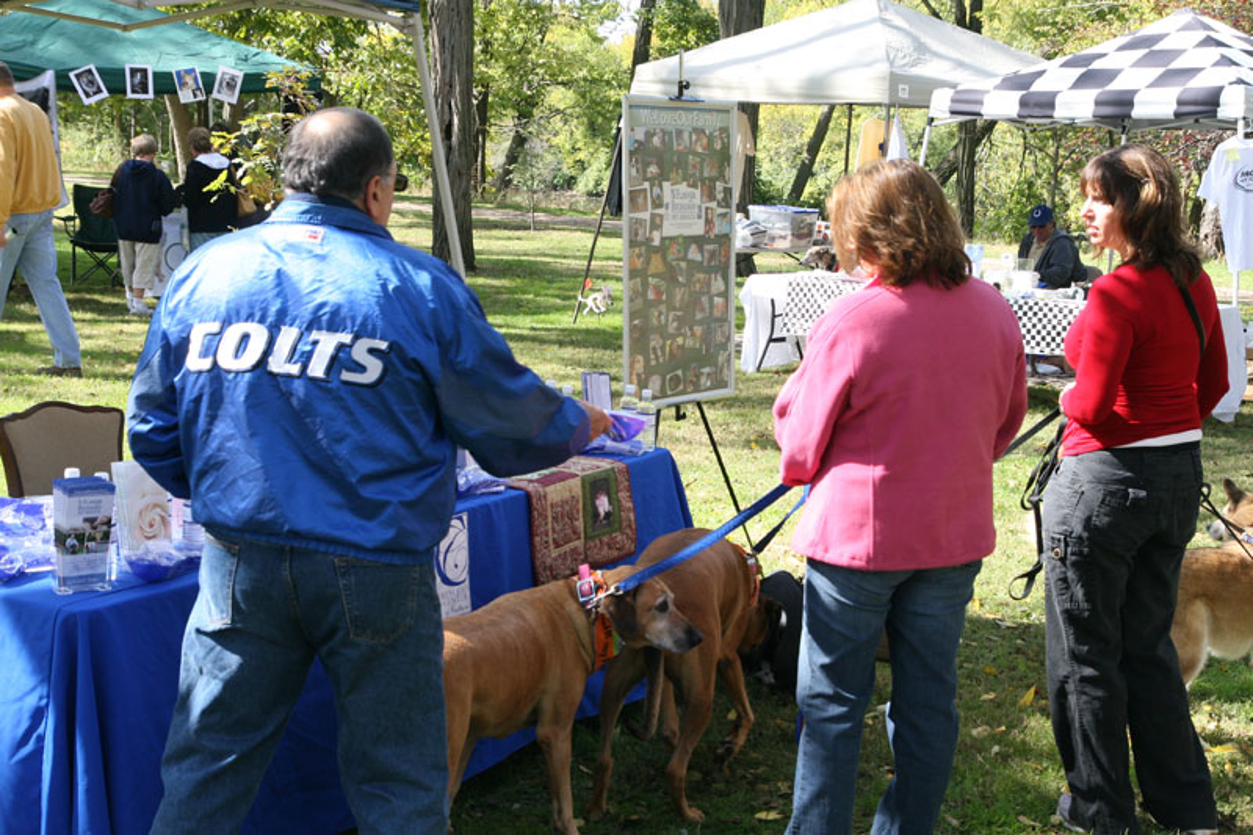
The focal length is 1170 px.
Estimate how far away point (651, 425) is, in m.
4.22
